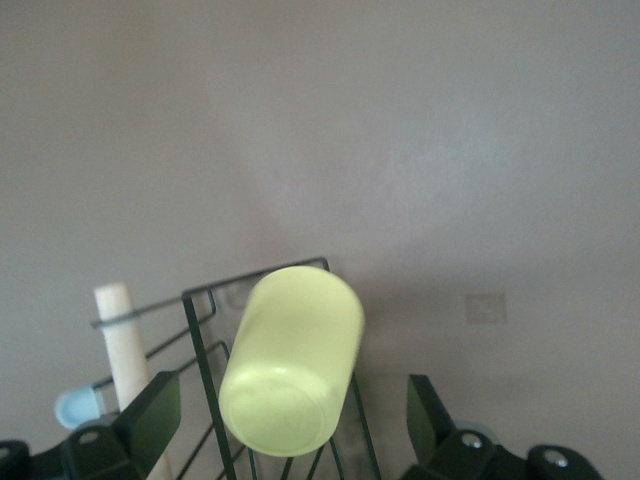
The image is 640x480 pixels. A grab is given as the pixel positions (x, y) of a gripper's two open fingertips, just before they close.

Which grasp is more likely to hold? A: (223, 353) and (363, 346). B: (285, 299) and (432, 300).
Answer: A

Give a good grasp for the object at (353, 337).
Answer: [[217, 345], [374, 353]]

